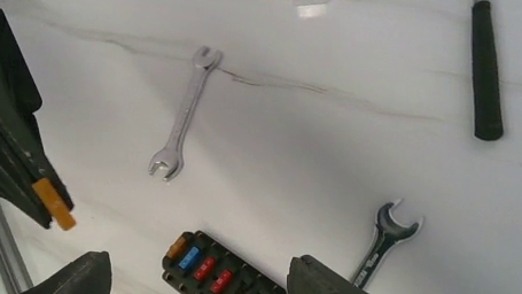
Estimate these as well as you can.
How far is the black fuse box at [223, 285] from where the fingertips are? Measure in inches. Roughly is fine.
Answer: 8in
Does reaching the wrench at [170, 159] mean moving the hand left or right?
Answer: left
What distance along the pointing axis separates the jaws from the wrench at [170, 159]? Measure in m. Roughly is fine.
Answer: 0.23m
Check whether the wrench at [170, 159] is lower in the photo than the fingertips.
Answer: no
